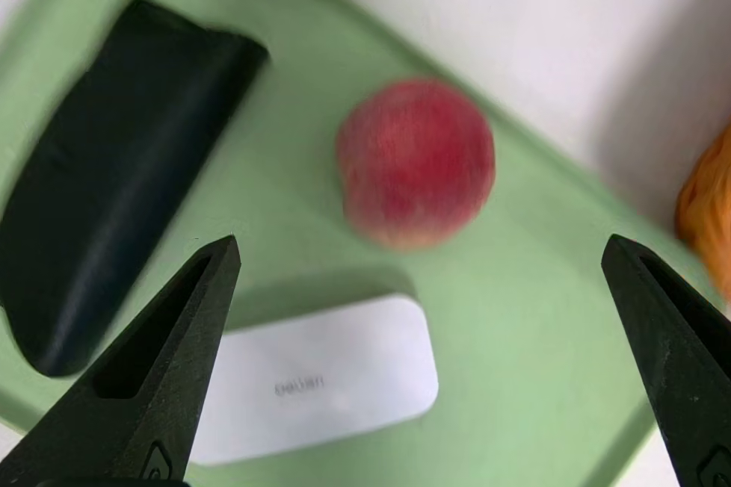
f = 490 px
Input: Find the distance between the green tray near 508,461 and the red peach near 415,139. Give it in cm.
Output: 18.7 cm
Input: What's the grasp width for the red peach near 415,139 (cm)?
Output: 6.1 cm
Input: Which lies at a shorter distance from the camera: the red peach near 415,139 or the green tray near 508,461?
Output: the red peach
